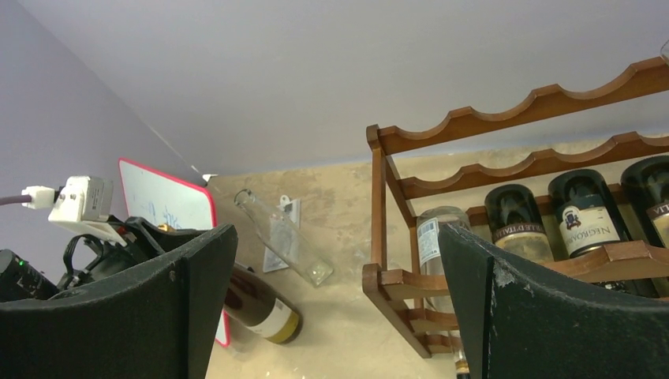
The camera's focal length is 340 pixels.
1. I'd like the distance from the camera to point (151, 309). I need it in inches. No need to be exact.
~3 inches
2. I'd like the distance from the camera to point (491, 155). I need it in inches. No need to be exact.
~27 inches
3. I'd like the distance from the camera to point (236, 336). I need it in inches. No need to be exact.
~26 inches
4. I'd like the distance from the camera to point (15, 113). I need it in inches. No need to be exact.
~26 inches
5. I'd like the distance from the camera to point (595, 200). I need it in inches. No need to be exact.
~18 inches
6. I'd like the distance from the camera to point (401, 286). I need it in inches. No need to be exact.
~13 inches
